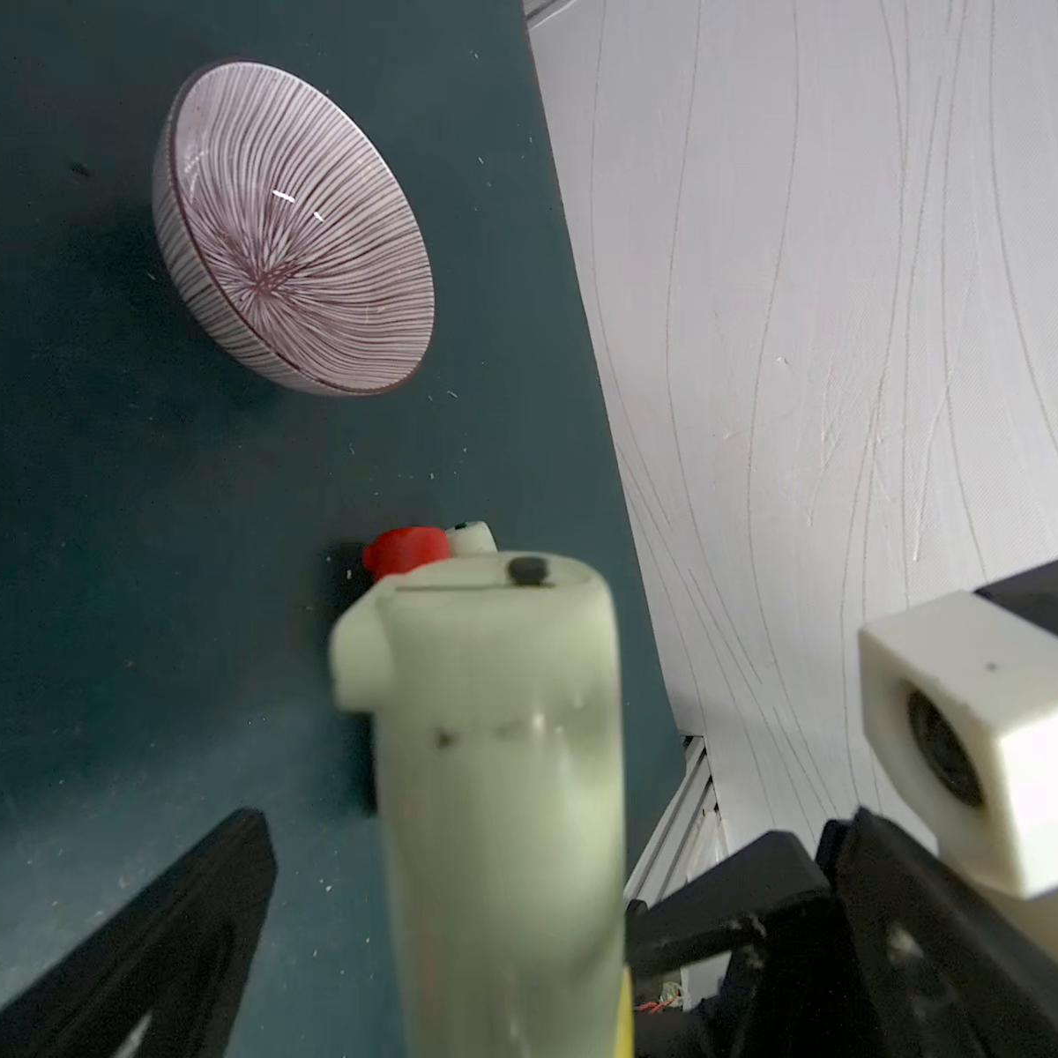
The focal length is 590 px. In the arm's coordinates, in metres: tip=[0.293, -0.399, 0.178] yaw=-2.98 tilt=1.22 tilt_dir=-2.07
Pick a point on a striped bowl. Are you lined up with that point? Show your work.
Striped bowl: pixel (294, 248)
Where the gripper would land, going straight down: (75, 806)
Error right in the picture ≈ 0.022 m
Error up in the picture ≈ 0.204 m
Picture right, in the arm's axes = (cos(yaw), sin(yaw)) = (cos(-2.98), sin(-2.98)) = (-0.987, -0.161)
Picture up, in the arm's axes = (-sin(yaw), cos(yaw)) = (0.161, -0.987)
Move = error right × picture right + error up × picture up = 0.022 × (-0.987, -0.161) + 0.204 × (0.161, -0.987) = (0.011, -0.205) m
Target = tip + move = (0.293, -0.399) + (0.011, -0.205) = (0.304, -0.604) m
Length of the move = √(0.011² + (-0.205)²) = 0.205 m
Lined up (within 0.02 m)? 0.205 ≥ 0.02, so no
